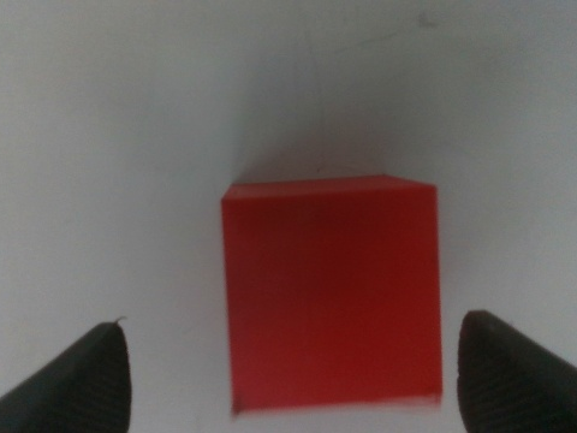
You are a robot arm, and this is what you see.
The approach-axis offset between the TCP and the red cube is 0.008 metres.
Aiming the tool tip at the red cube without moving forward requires 0.007 metres to the right and 0.011 metres up.
